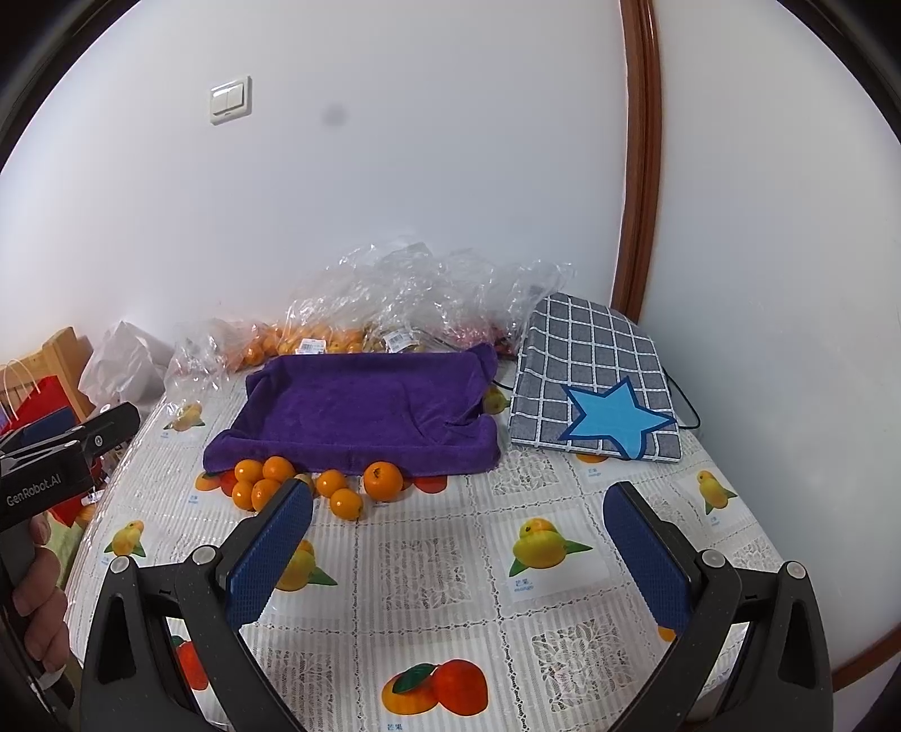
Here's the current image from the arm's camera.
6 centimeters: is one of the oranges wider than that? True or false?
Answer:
False.
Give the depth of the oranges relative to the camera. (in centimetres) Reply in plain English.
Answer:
I'd say 34.2 centimeters.
